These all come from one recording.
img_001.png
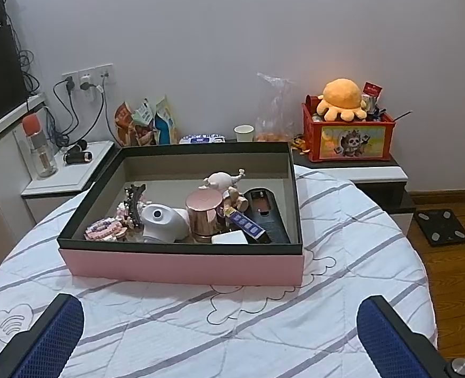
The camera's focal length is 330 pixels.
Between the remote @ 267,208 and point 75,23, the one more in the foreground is the remote @ 267,208.
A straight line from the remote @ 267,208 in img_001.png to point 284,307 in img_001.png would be 15.4 cm long.
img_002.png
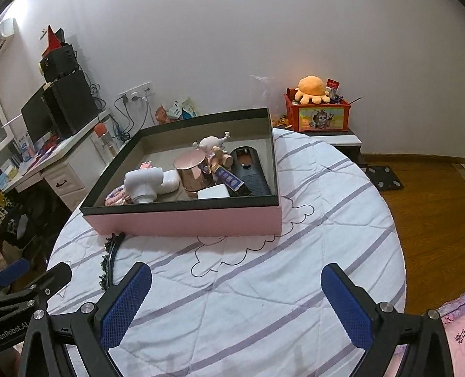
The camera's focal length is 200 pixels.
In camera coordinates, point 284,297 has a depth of 16.5 cm.
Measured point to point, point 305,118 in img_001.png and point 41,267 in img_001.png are 109.1 cm apart.
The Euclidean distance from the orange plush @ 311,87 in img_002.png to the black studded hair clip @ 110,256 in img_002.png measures 105.7 cm.
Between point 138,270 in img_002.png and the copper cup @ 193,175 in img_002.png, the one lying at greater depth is the copper cup @ 193,175 in img_002.png.
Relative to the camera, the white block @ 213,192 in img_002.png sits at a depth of 25.5 cm.
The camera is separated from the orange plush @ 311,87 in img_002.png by 88.4 cm.
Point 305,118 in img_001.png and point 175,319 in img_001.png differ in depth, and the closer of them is point 175,319 in img_001.png.
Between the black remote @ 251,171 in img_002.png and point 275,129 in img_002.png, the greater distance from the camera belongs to point 275,129 in img_002.png.
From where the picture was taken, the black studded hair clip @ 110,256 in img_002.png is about 22.8 cm away.
